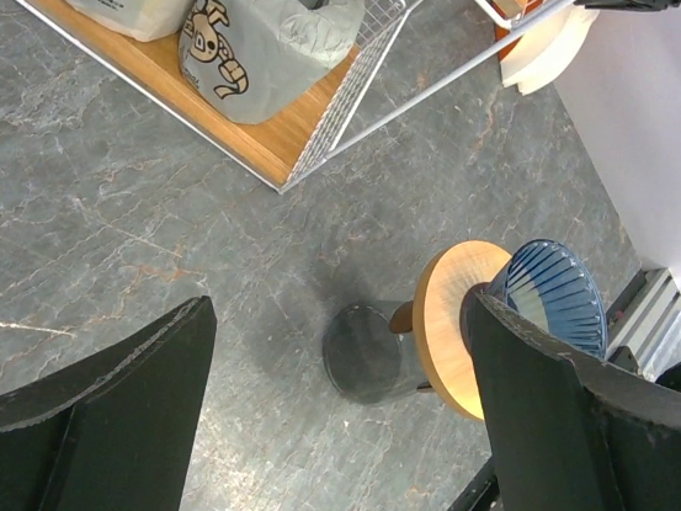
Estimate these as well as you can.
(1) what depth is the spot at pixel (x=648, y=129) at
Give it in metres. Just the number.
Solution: 0.752
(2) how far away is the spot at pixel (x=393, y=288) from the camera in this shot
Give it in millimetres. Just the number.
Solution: 502
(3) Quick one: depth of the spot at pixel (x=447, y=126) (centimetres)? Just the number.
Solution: 60.1
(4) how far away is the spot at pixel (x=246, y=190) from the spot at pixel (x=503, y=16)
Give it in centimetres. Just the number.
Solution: 24.2
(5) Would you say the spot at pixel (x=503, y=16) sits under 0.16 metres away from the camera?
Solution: no
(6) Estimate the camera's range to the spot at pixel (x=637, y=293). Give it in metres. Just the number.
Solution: 0.764
